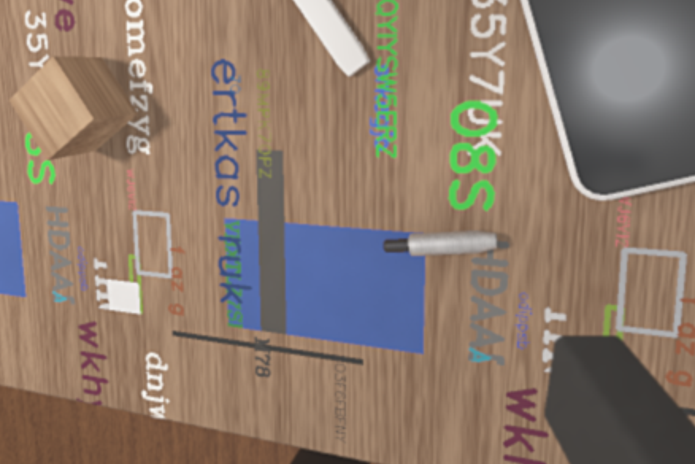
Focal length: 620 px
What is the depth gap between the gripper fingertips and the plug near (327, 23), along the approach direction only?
about 170 millimeters

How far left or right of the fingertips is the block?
left: 89 millimeters

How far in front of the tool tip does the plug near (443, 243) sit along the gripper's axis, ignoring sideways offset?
about 138 millimeters

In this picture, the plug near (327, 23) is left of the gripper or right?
right

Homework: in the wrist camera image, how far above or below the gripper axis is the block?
up: 6 millimeters

